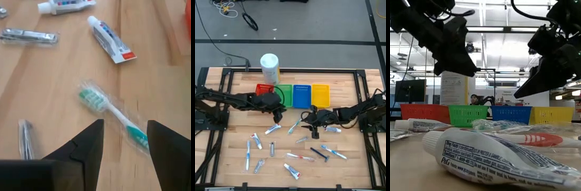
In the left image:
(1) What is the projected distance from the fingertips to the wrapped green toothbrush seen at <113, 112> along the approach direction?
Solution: Around 7.8cm to go.
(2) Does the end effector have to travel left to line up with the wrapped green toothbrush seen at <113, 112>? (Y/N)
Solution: Y.
